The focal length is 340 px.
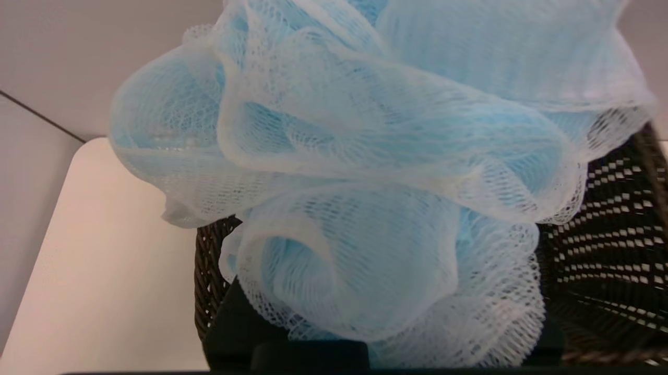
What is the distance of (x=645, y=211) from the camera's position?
21.2cm

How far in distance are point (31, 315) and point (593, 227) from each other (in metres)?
0.50

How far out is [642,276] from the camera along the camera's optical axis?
8.30 inches

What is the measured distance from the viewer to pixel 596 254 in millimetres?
244

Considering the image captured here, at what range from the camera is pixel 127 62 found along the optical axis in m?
0.27

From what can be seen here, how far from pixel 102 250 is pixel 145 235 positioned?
4.7 centimetres

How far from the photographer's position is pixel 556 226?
28.2cm

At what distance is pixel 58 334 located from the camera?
1.029ft

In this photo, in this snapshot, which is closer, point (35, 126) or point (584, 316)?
point (584, 316)

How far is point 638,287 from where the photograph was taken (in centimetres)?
21.3

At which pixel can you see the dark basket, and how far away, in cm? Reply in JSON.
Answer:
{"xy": [600, 260], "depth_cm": 24.0}

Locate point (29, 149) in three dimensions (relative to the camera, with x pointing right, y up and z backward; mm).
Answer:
(-304, 40, -333)

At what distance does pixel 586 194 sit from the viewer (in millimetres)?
255

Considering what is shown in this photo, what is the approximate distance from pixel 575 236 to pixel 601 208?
0.03 metres

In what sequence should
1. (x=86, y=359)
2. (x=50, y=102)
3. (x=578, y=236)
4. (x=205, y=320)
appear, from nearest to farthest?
(x=205, y=320), (x=578, y=236), (x=86, y=359), (x=50, y=102)

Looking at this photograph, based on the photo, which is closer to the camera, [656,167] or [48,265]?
[656,167]

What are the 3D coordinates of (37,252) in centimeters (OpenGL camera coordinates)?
(-30.7, -6.5, -34.5)

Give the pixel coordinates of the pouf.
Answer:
(366,171)

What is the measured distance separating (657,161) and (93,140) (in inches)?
20.51
